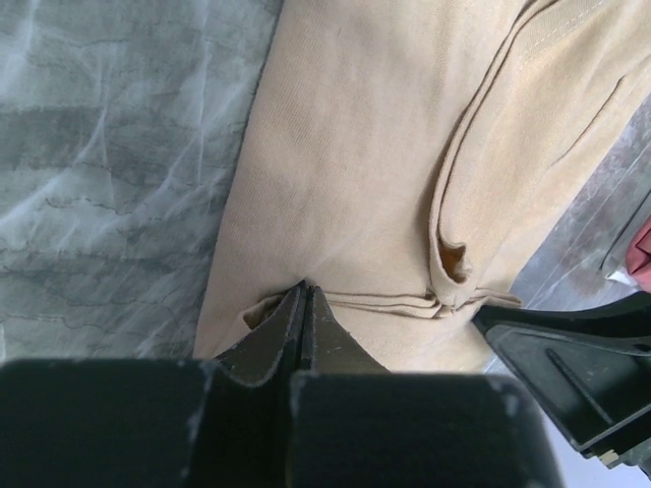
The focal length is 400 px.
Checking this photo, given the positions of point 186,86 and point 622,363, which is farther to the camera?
point 622,363

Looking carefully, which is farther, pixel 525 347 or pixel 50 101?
pixel 525 347

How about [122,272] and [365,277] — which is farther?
[365,277]

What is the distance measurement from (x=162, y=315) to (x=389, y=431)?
0.363 feet

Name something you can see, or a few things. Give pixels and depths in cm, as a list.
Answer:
- tan t-shirt (346, 173): 13.4 cm

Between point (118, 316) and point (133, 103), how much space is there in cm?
6.1

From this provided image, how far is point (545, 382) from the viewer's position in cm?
22.5

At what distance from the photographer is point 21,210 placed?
0.295ft

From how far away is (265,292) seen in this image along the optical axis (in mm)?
141

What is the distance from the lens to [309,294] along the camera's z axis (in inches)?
5.25

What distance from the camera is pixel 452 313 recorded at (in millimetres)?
216

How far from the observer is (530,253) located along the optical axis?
0.246 metres

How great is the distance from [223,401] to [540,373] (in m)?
0.234

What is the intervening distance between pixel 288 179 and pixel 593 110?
6.42 inches

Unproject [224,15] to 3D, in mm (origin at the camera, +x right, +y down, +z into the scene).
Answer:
(-24, -56, 96)

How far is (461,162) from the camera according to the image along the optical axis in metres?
0.159

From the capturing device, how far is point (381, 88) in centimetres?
12.5

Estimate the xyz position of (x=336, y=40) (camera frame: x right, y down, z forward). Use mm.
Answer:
(3, -57, 110)
